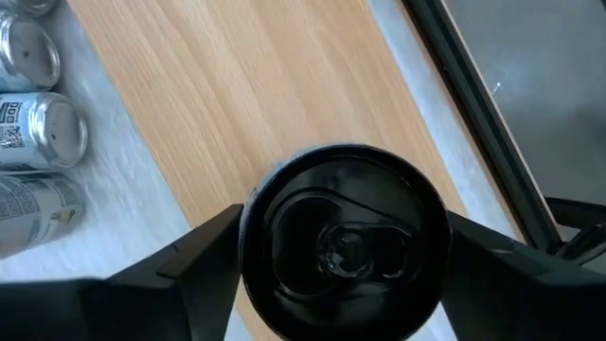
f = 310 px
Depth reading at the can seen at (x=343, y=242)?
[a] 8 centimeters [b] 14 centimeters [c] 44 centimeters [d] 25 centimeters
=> [a]
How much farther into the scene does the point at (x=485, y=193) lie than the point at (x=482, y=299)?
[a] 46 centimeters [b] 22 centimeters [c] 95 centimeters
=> [b]
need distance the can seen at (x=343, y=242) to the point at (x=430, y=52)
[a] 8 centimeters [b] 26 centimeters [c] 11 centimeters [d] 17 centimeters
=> [b]
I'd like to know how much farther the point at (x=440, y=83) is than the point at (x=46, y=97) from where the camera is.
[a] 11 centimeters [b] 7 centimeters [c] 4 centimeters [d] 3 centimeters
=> [b]
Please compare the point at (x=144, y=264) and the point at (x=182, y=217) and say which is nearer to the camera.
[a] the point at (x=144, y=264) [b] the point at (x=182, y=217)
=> [a]
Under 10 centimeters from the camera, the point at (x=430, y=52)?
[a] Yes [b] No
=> [b]
